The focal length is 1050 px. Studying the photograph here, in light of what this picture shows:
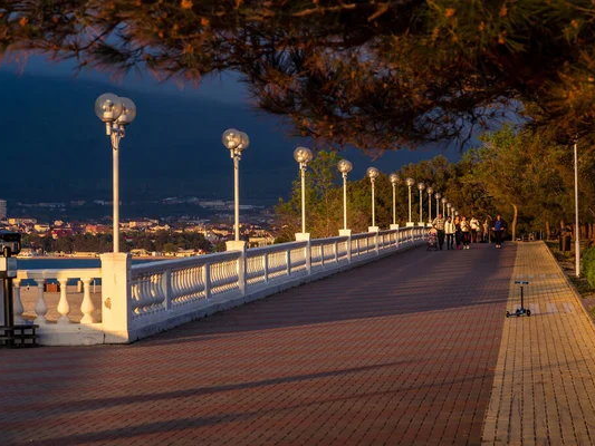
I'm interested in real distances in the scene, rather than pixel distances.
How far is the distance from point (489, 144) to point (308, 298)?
4537 cm

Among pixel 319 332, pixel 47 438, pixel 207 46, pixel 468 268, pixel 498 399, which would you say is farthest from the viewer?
pixel 468 268

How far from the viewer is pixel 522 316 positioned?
18.9 m

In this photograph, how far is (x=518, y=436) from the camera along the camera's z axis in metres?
8.81

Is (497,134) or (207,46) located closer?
(207,46)

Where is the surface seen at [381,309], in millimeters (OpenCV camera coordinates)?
(1666, 1721, 20907)

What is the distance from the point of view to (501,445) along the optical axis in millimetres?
8492

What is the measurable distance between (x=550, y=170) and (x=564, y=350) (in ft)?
120

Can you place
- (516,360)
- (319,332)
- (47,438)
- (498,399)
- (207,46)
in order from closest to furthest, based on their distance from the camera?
1. (207,46)
2. (47,438)
3. (498,399)
4. (516,360)
5. (319,332)

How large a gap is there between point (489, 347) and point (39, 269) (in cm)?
668

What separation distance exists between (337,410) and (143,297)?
696 cm

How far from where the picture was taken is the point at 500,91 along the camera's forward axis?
27.1 feet

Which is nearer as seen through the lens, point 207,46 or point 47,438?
point 207,46

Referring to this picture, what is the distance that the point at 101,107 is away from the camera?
52.1ft

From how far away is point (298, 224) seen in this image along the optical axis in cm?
7207

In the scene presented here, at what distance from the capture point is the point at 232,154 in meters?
23.1

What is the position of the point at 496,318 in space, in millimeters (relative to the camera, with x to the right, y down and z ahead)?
(3554, 1707, 18814)

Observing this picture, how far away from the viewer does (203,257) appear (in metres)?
19.9

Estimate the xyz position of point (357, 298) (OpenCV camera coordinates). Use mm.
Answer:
(1368, 1710, 23841)

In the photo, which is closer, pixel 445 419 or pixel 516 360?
pixel 445 419

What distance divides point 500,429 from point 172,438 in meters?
2.81

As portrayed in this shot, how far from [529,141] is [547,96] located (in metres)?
39.1

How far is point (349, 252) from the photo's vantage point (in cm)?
3733
